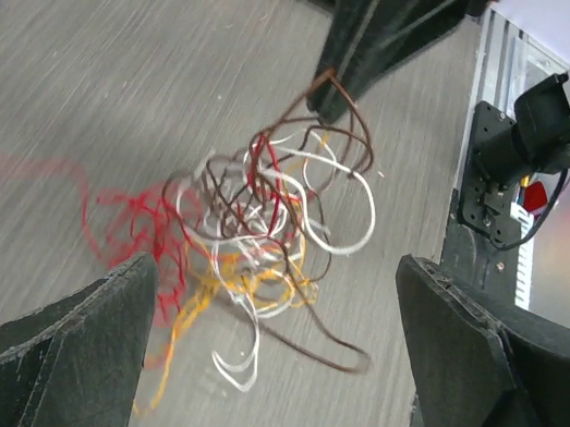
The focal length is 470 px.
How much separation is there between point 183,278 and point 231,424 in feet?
0.402

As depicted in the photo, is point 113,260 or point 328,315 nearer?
point 113,260

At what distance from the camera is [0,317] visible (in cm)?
33.8

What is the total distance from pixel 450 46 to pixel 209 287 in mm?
504

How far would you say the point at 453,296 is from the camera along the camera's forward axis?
0.105 metres

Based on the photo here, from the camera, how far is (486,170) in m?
0.576

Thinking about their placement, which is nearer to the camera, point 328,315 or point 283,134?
point 328,315

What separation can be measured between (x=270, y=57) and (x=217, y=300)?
28.0cm

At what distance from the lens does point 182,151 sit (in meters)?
0.441

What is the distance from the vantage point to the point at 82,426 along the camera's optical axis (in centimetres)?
9.3

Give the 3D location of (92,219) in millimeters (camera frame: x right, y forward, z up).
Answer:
(-158, 387, -5)

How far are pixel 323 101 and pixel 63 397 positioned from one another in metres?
0.145

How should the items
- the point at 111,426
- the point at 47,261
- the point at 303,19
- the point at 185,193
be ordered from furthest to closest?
the point at 303,19 > the point at 185,193 > the point at 47,261 > the point at 111,426

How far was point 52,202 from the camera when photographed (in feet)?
1.245

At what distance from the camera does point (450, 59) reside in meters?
0.658

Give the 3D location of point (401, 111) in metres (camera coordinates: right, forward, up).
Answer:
(0.145, 0.580, 0.127)

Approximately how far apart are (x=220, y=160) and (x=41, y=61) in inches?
7.07

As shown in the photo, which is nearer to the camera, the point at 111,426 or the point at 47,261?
the point at 111,426

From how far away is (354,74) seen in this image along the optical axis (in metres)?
0.184

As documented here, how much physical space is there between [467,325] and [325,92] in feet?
0.402

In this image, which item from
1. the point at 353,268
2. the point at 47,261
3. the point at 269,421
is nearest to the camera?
the point at 47,261

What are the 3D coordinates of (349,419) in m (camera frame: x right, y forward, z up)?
(0.056, 0.412, -0.181)

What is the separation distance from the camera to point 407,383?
0.448 meters
